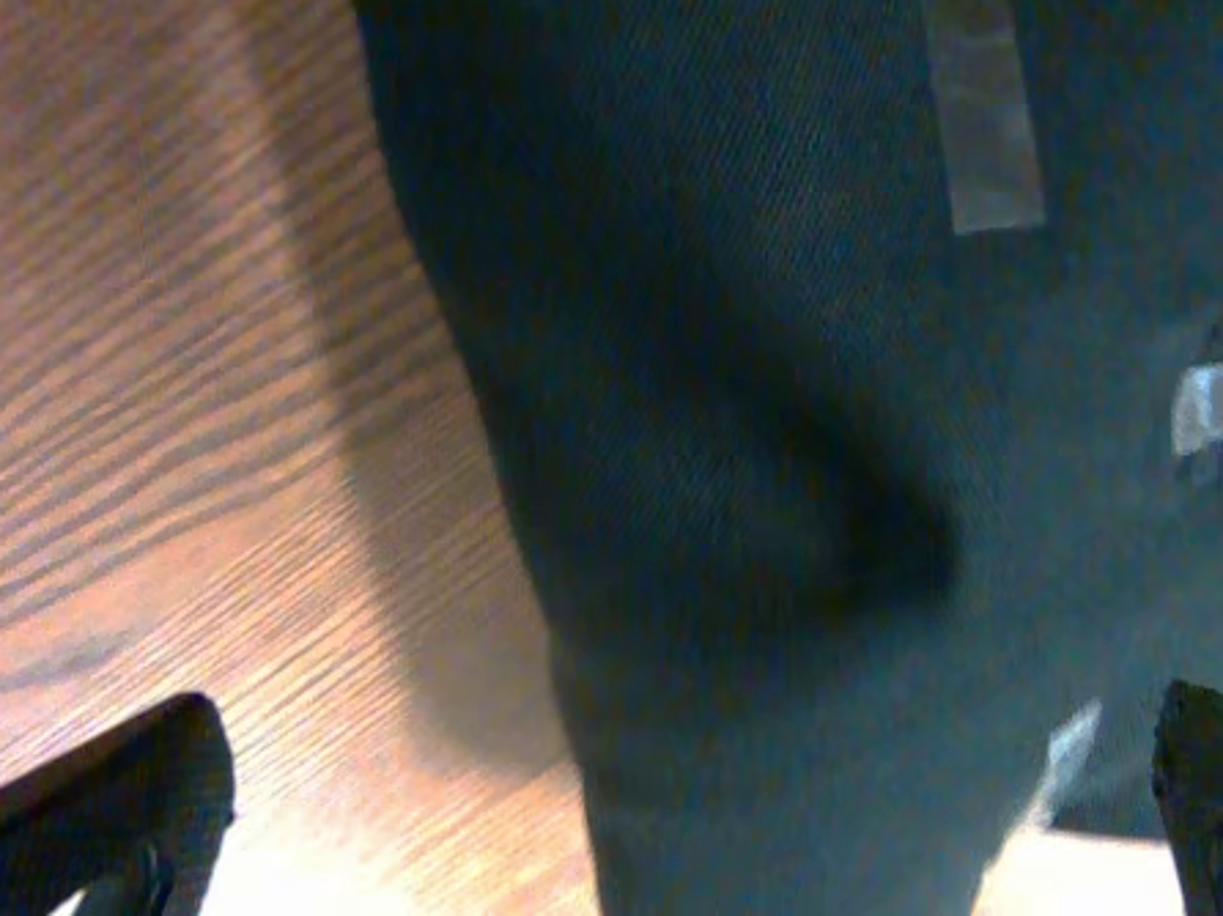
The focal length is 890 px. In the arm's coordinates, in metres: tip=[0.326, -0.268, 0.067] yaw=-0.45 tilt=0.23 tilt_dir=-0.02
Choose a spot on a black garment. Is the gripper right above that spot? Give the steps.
Black garment: pixel (878, 544)
Spot straight below the gripper: (598, 557)
Gap right in the picture ≈ 0.043 m
Gap up in the picture ≈ 0.002 m
Picture right, in the arm's axes = (cos(yaw), sin(yaw)) = (cos(-0.45), sin(-0.45)) = (0.900, -0.435)
Picture up, in the arm's axes = (-sin(yaw), cos(yaw)) = (0.435, 0.900)
Move = gap right × picture right + gap up × picture up = 0.043 × (0.900, -0.435) + 0.002 × (0.435, 0.900) = (0.040, -0.017) m
Goal = tip + move = (0.326, -0.268) + (0.040, -0.017) = (0.366, -0.285) m
Length of the move = √(0.040² + (-0.017)²) = 0.043 m
Lined up (within 0.02 m)? 0.043 ≥ 0.02, so no
